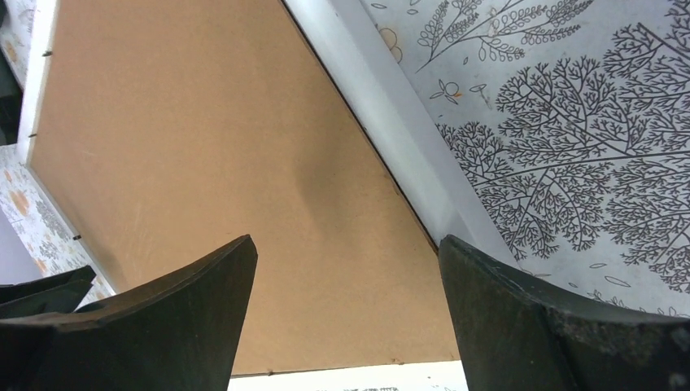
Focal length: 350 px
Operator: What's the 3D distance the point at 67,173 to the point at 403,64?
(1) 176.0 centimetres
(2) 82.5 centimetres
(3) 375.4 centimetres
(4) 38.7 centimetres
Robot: (4)
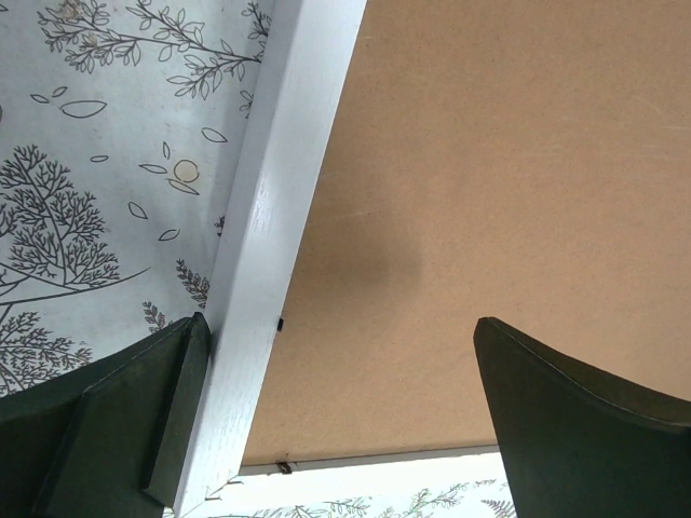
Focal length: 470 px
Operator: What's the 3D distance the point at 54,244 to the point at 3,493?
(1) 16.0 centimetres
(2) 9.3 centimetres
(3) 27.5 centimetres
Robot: (2)
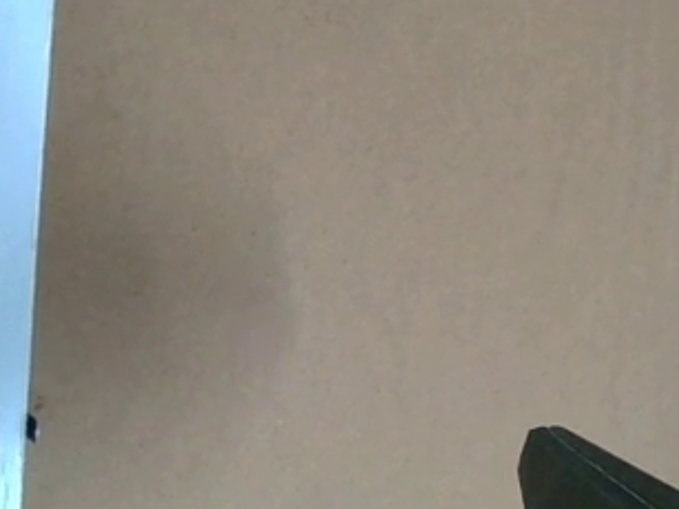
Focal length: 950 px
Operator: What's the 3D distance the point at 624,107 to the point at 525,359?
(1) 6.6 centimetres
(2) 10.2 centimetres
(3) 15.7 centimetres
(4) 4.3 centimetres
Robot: (1)
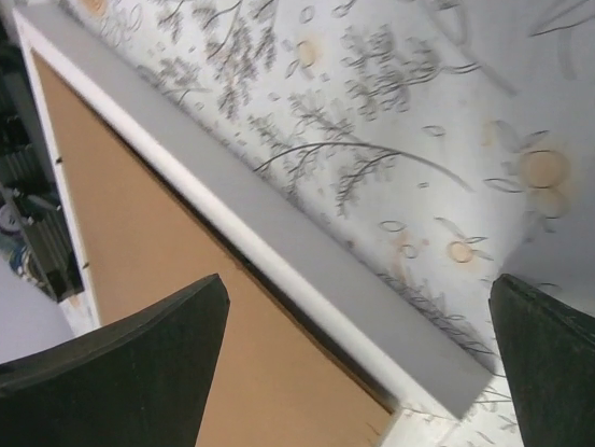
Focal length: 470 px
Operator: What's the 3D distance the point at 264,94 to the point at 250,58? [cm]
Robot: 1.5 centimetres.
